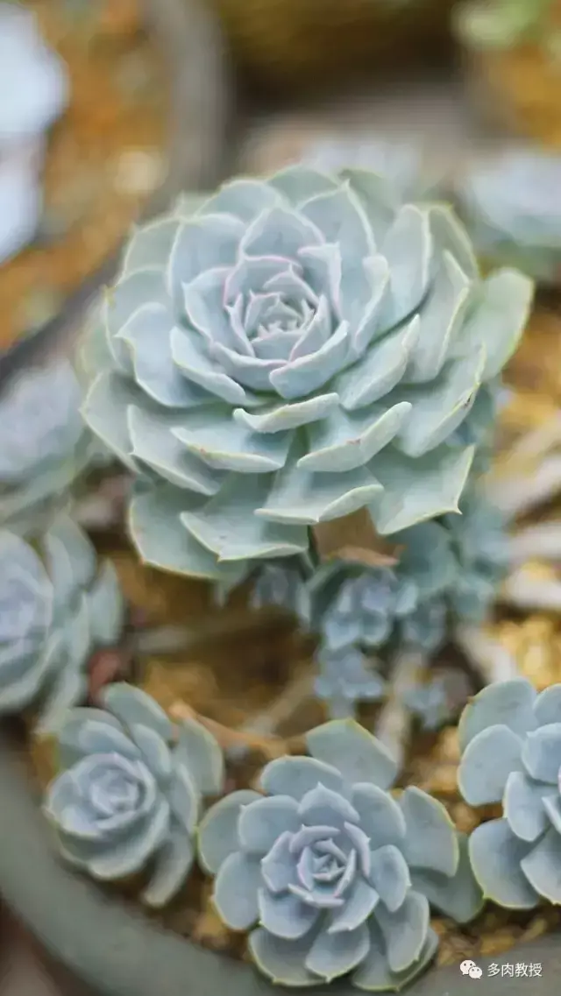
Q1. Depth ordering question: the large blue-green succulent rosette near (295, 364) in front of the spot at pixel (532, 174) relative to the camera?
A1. Yes.

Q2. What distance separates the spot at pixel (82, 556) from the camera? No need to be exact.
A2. Approx. 0.42 m.

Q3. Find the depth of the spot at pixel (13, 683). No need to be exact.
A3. Approx. 0.41 m.

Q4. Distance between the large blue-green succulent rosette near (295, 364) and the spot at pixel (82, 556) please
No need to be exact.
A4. Approx. 0.11 m.

